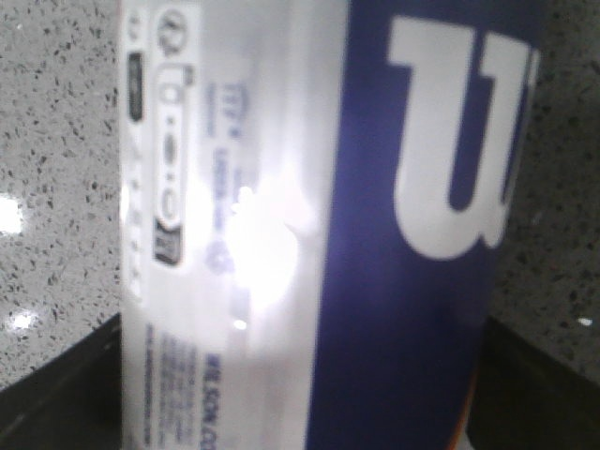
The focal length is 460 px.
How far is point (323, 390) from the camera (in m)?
0.066
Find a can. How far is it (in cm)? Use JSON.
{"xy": [320, 149], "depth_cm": 5.8}
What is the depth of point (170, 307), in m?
0.069
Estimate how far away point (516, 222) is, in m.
0.126
